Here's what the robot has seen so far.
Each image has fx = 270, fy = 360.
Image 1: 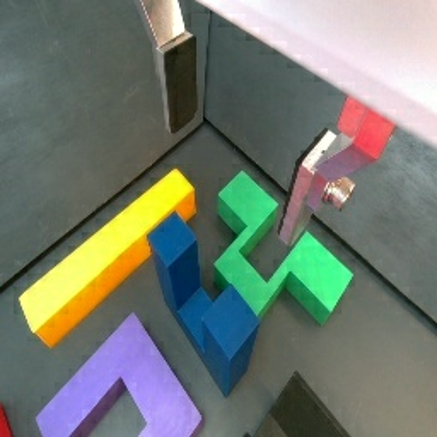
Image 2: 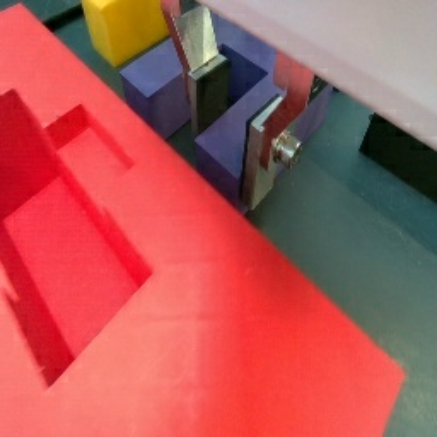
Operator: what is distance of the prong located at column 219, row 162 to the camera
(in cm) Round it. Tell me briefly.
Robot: It's about 14 centimetres away.
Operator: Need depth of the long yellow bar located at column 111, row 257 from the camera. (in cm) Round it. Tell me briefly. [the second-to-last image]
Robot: Maybe 28 centimetres.
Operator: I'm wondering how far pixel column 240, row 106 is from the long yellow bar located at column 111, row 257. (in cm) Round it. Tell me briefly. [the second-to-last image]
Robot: Roughly 24 centimetres.
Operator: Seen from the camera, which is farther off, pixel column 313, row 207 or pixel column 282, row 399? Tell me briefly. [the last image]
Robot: That's pixel column 313, row 207.
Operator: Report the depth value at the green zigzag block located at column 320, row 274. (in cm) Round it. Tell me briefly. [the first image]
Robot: I'd estimate 28 centimetres.
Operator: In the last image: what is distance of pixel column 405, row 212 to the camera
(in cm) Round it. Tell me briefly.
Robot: About 15 centimetres.
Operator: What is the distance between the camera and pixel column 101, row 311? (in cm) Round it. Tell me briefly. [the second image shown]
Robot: That's 12 centimetres.
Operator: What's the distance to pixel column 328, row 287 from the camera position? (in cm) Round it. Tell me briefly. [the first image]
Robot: Approximately 27 centimetres.
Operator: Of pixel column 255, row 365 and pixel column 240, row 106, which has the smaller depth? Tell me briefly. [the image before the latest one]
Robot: Pixel column 255, row 365 is closer.
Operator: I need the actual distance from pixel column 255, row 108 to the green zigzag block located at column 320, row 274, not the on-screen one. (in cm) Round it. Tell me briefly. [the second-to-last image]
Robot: 20 centimetres or so.
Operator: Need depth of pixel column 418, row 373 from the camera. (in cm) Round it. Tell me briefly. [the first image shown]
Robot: Pixel column 418, row 373 sits about 26 centimetres away.
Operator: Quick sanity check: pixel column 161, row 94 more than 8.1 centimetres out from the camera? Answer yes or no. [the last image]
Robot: yes
